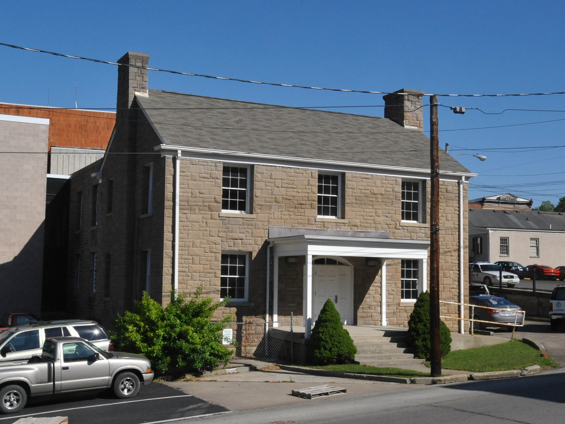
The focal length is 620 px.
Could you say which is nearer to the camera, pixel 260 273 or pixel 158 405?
pixel 158 405

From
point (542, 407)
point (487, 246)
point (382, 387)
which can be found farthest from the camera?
point (487, 246)

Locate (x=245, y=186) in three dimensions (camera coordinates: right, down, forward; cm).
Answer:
(-129, -89, 2148)

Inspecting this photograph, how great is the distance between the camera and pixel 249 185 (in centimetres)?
2146

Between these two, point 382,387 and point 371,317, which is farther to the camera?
point 371,317

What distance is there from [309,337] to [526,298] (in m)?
19.0

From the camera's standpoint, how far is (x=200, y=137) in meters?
21.2

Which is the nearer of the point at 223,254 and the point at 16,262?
the point at 223,254

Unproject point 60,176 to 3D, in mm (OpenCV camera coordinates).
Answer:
(-11591, -1856, 32440)

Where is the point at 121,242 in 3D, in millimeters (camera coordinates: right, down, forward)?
(-5950, 1111, 22969)

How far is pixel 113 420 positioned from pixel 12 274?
1780cm

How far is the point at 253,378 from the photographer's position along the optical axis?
17334mm

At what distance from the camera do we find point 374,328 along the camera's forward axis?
21.6 metres

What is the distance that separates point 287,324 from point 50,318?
12.8 m

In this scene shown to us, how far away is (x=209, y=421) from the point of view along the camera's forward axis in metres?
11.9

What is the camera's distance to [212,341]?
1782 cm

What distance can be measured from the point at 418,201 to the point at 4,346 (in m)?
15.6

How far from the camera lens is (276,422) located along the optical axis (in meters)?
11.5

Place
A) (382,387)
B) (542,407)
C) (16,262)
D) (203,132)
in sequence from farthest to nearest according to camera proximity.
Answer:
(16,262)
(203,132)
(382,387)
(542,407)

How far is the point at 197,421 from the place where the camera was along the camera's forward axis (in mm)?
11987

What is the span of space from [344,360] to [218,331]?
3.97 m

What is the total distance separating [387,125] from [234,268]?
416 inches

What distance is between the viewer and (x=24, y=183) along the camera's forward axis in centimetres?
2783
